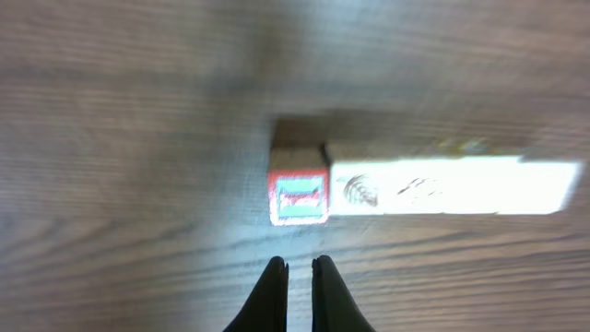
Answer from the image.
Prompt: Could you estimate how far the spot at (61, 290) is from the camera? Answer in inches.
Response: Roughly 8.1 in from the viewpoint.

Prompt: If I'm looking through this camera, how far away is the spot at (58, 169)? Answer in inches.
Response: Approximately 6.7 in.

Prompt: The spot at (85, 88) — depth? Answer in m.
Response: It's roughly 0.153 m from the lens.

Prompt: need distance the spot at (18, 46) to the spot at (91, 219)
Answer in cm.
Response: Close to 10.0 cm.

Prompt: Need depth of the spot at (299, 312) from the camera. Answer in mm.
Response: Looks like 219 mm.

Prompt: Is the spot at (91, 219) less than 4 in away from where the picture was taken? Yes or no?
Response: No.

